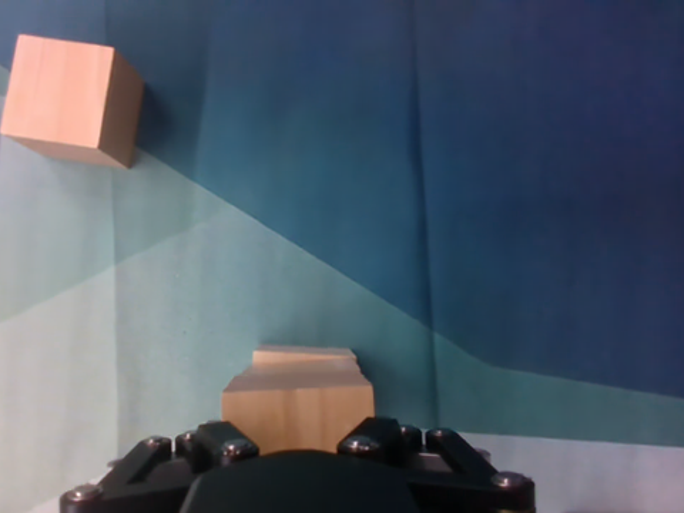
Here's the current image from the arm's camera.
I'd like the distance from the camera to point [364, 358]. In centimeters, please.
Maybe 42.3 cm.
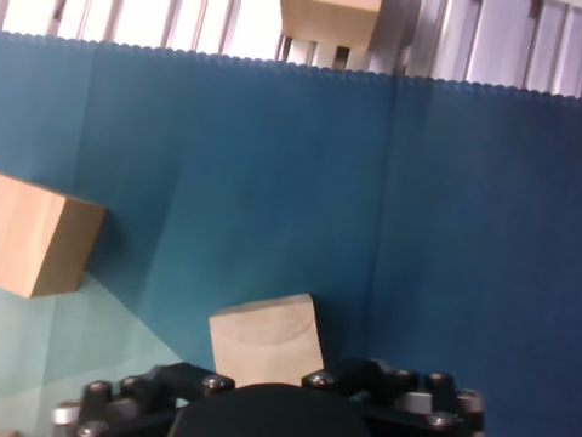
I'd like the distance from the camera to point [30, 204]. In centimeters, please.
Maybe 30.9 cm.
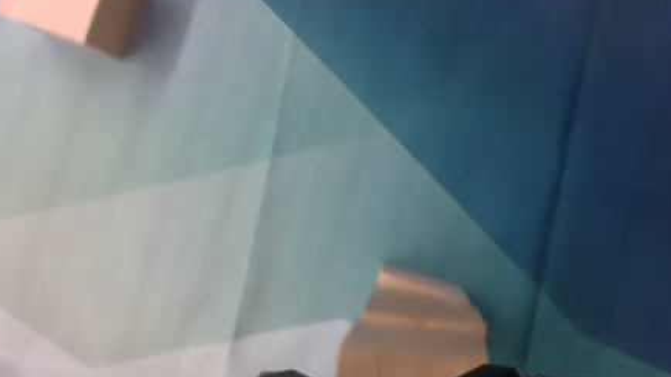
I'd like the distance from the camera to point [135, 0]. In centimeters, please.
Maybe 50.2 cm.
